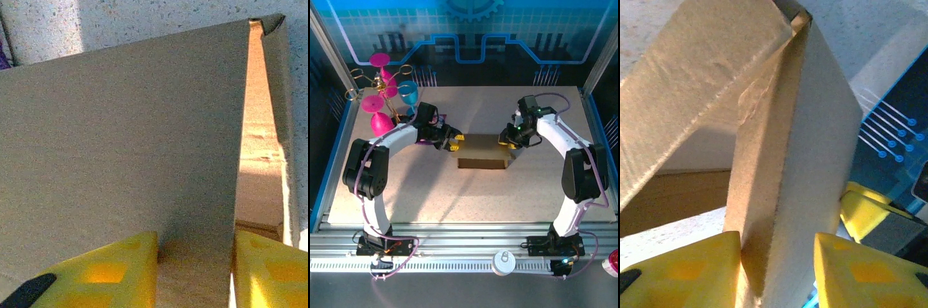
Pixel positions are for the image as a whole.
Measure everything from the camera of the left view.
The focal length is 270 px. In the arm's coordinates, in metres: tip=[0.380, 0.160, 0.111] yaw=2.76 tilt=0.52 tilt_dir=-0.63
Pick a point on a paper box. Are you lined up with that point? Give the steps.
Paper box: at (107, 149)
Spot straight below the gripper: (194, 245)
Offset right in the image ≈ -0.048 m
Offset up in the image ≈ 0.024 m
Image right, in the arm's axes = (cos(yaw), sin(yaw)) = (cos(2.76), sin(2.76)) = (-0.928, 0.372)
Image up, in the arm's axes = (-sin(yaw), cos(yaw)) = (-0.372, -0.928)
Move = offset right × image right + offset up × image up = -0.048 × (-0.928, 0.372) + 0.024 × (-0.372, -0.928) = (0.036, -0.040) m
New position = tip + move = (0.380, 0.160) + (0.036, -0.040) = (0.416, 0.120) m
Length of the move = √(0.036² + (-0.040)²) = 0.054 m
Lined up (within 0.02 m)? 0.054 ≥ 0.02, so no
